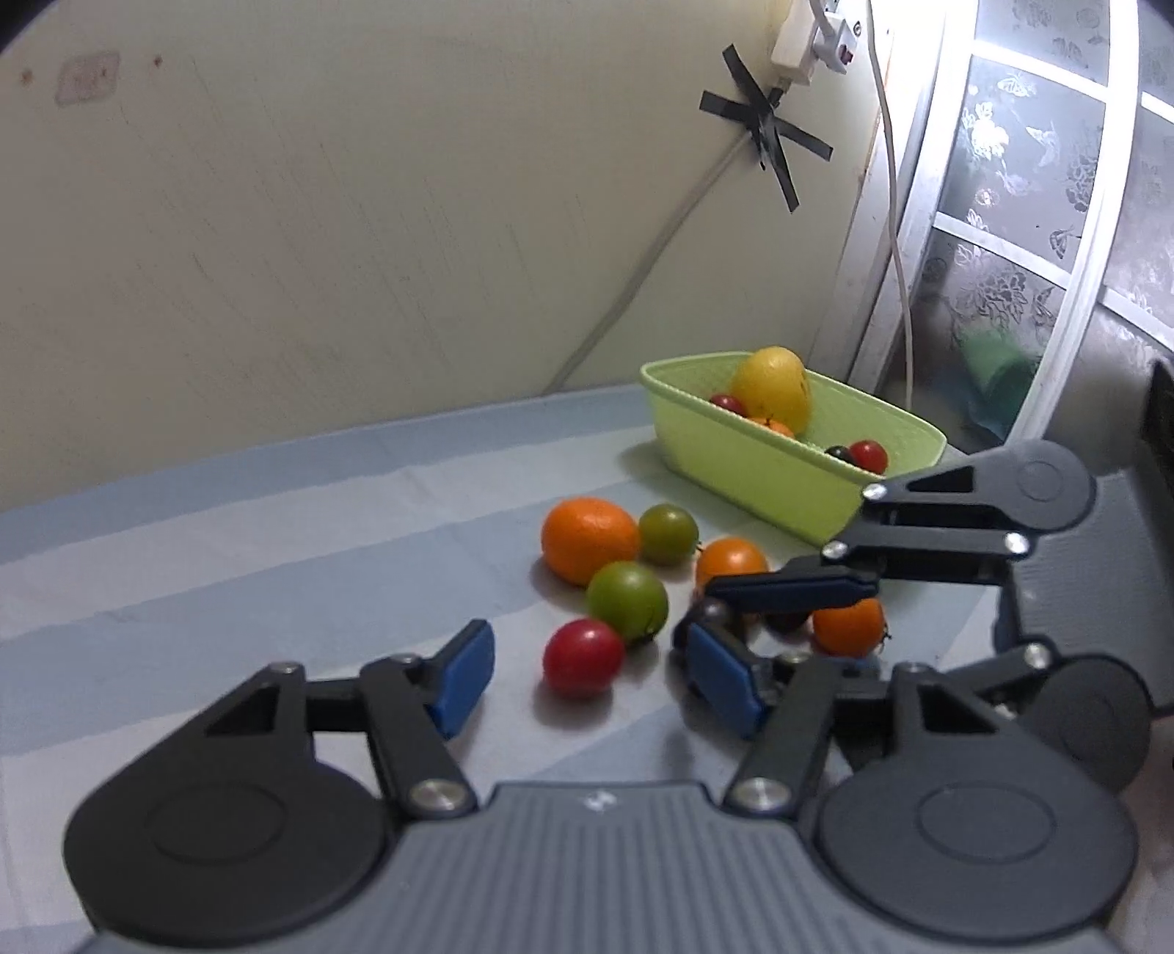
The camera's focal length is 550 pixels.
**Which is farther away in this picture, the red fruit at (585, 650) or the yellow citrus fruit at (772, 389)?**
the yellow citrus fruit

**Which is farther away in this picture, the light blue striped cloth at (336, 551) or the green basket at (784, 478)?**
the green basket

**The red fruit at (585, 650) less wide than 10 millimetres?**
no

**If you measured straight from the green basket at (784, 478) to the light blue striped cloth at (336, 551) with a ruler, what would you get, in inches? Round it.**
approximately 8 inches

